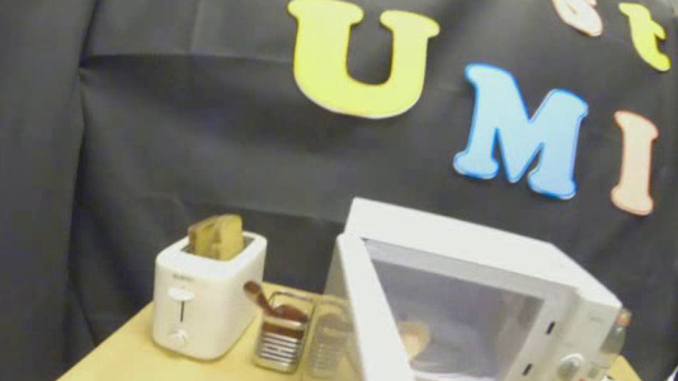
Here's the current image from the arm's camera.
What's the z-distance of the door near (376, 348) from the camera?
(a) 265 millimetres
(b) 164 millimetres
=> (a) 265 millimetres
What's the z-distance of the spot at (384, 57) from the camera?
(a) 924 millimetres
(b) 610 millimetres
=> (a) 924 millimetres
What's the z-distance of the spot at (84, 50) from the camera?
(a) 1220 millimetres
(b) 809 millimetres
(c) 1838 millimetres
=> (b) 809 millimetres
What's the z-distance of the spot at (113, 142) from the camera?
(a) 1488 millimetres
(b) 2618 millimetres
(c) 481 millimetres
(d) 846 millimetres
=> (d) 846 millimetres
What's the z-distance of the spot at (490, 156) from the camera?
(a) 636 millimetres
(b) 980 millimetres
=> (b) 980 millimetres
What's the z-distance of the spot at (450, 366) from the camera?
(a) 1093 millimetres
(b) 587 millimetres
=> (b) 587 millimetres
